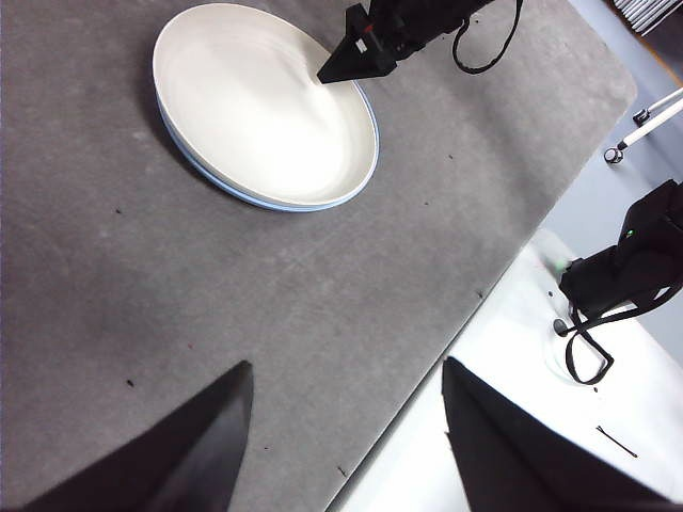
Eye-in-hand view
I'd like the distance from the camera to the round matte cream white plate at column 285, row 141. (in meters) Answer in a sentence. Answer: In camera coordinates, the round matte cream white plate at column 285, row 141 has a depth of 0.440m.
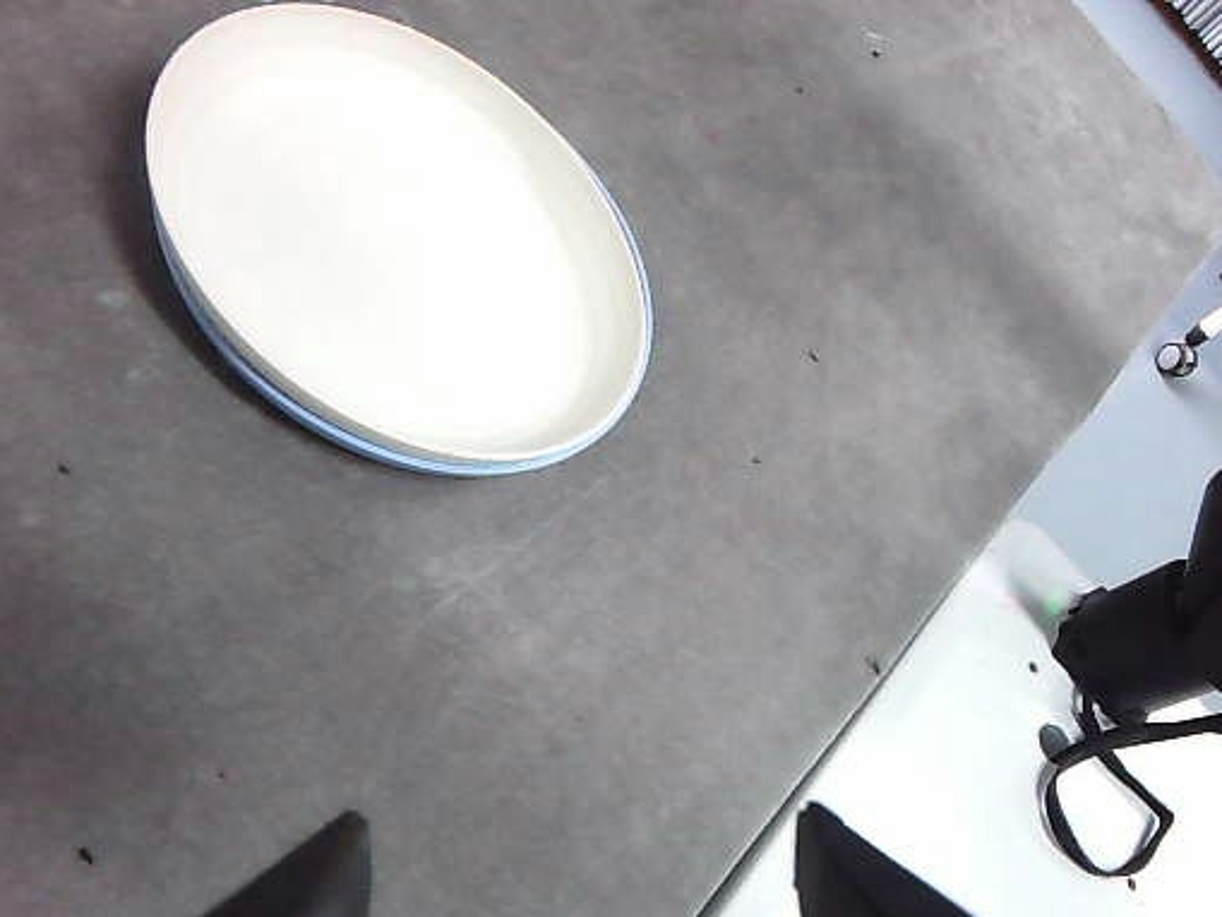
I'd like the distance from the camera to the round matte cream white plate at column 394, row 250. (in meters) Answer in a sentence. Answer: In camera coordinates, the round matte cream white plate at column 394, row 250 has a depth of 0.442m.
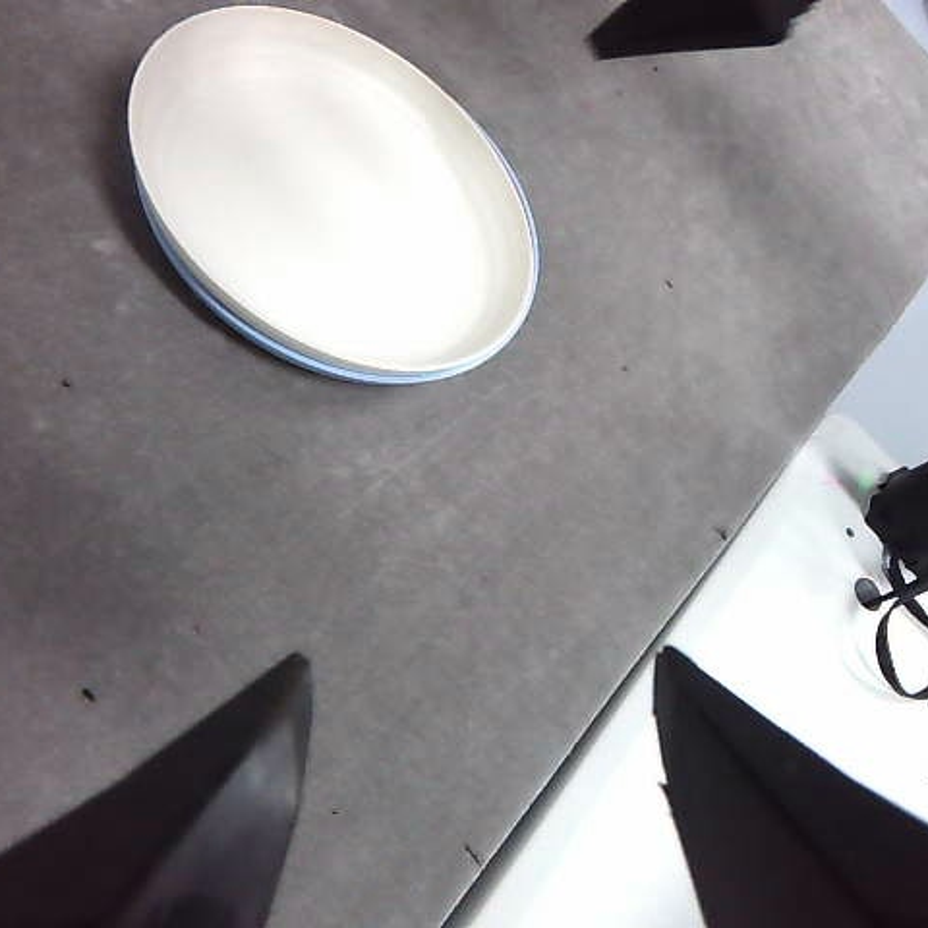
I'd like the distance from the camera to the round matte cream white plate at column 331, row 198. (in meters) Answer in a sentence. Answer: In camera coordinates, the round matte cream white plate at column 331, row 198 has a depth of 0.443m.
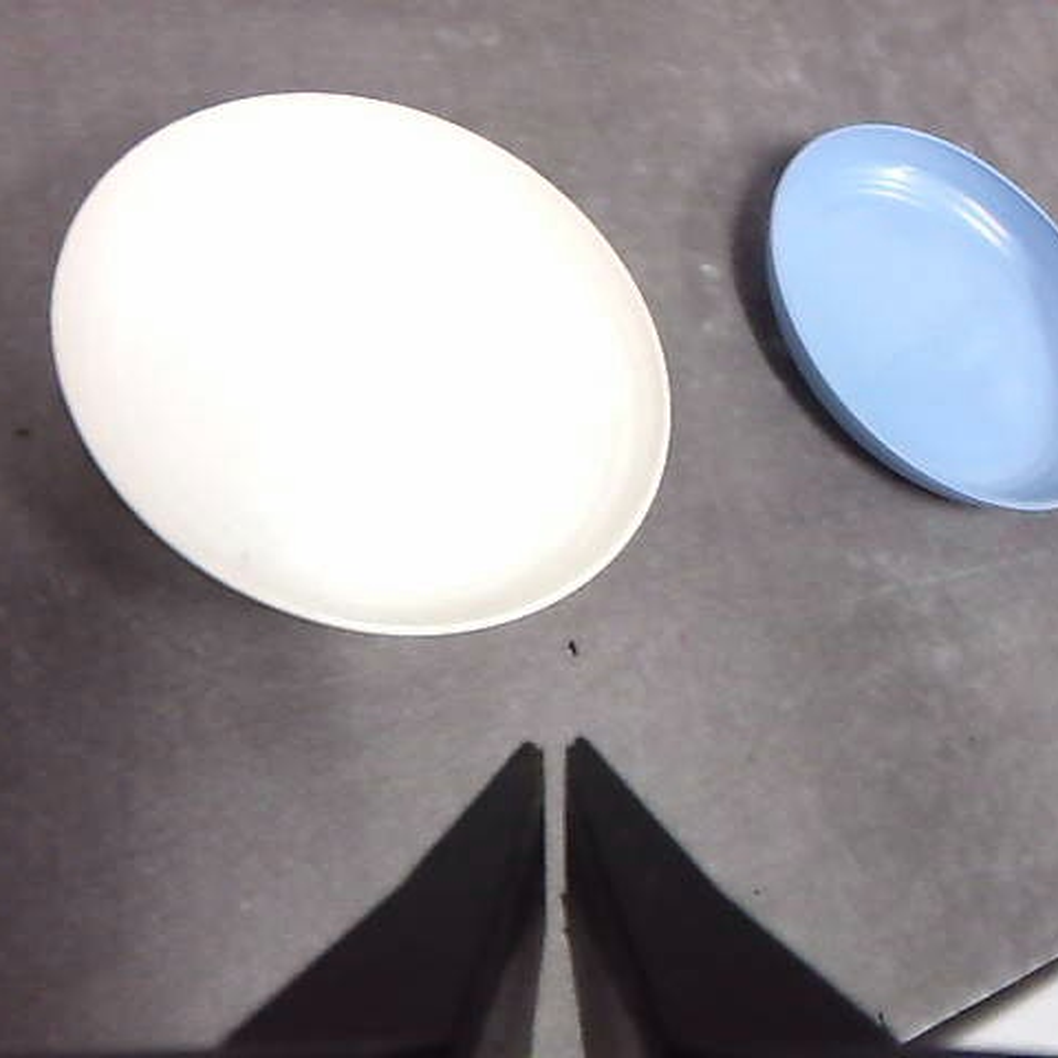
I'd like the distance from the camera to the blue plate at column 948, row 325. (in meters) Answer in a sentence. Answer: In camera coordinates, the blue plate at column 948, row 325 has a depth of 0.478m.
